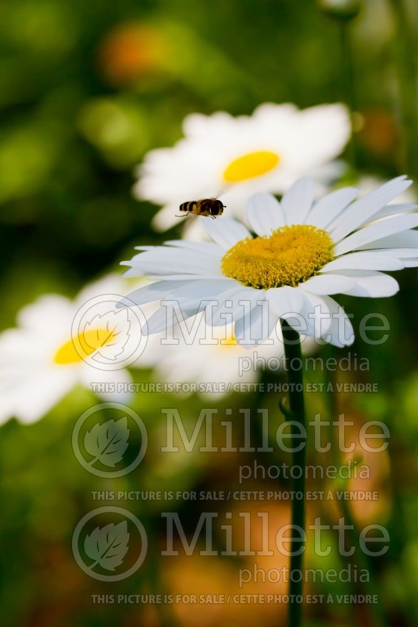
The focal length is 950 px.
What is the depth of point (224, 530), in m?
0.335
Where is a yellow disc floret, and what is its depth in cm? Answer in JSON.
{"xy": [278, 257], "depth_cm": 19.4}
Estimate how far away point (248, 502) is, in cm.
34.9
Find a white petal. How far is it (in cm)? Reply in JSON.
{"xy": [177, 261], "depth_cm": 19.7}
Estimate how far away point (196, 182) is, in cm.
29.0
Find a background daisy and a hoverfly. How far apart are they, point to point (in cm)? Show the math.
Background daisy: pixel (243, 157), depth ≈ 29.8 cm
Hoverfly: pixel (203, 207), depth ≈ 23.6 cm
Gap in the image plane ≈ 2.6 cm
Depth gap = 29.8 − 23.6 = 6.2 cm
Total distance = √(gap in the image plane² + depth gap²) = √(2.6² + 6.2²) = 6.7 cm
